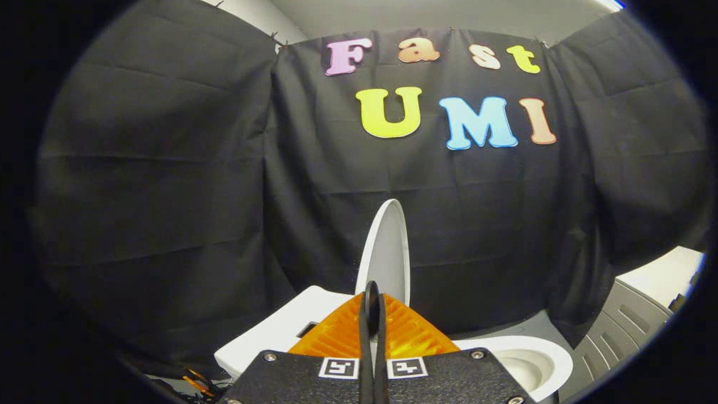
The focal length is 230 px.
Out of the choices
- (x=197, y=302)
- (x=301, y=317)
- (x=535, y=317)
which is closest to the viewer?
(x=301, y=317)

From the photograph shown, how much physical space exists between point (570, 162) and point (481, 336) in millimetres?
1173

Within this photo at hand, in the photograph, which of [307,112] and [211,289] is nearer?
[211,289]

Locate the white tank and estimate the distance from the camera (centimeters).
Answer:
(287, 329), 35.9 centimeters

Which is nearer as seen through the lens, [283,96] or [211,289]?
[211,289]

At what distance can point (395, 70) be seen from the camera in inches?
40.17

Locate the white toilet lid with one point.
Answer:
(388, 247)

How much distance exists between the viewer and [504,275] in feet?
3.044

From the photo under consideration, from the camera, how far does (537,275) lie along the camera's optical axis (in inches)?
35.28

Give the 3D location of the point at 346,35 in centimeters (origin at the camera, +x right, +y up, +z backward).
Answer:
(-10.1, 119.7, -109.6)

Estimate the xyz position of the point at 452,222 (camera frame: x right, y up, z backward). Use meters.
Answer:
(0.408, -0.105, -0.964)

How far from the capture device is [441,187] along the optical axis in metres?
0.969

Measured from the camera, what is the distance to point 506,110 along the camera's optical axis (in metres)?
0.890

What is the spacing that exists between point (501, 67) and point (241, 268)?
1740mm

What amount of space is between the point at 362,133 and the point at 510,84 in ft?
2.830

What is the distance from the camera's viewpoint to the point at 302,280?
1116mm

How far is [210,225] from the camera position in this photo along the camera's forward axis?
804 mm

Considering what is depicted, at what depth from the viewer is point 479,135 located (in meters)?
0.922

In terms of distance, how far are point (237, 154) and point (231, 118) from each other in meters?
0.214
